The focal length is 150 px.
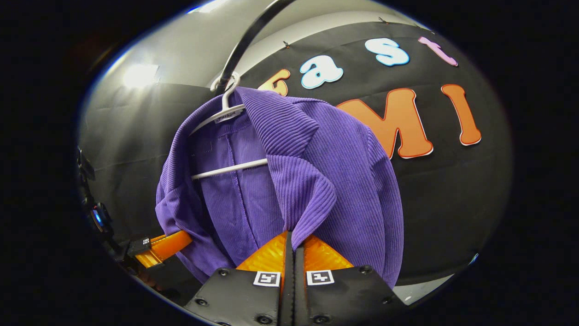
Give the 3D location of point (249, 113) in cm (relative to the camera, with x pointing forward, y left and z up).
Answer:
(16.9, 4.9, 7.0)

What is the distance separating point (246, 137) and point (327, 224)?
17.6 cm

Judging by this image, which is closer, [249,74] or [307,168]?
[307,168]

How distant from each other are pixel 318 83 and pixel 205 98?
849 mm

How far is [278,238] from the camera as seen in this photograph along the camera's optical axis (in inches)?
4.62

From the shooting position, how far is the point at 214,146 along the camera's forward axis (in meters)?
0.227

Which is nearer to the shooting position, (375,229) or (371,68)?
(375,229)

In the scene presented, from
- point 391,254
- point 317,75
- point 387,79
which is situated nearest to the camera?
point 391,254

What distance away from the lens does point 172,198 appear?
171 mm

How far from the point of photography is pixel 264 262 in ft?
0.266

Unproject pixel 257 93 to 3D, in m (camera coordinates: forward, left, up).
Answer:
(0.181, 0.044, 0.109)

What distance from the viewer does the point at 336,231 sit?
0.147 m

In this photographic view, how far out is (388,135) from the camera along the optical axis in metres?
0.492

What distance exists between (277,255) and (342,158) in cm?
13.0

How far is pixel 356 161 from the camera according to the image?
0.156 m

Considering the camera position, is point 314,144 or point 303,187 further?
point 314,144

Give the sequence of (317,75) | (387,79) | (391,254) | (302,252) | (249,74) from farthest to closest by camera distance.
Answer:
1. (249,74)
2. (317,75)
3. (387,79)
4. (391,254)
5. (302,252)

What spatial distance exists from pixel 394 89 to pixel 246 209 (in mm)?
722

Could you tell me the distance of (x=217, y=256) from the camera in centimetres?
18.2

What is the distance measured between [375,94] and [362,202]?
1.959ft

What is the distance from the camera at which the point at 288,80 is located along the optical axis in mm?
752

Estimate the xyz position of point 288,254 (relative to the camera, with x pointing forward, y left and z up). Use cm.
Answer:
(9.0, 0.1, -7.7)

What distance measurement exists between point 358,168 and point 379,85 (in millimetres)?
604
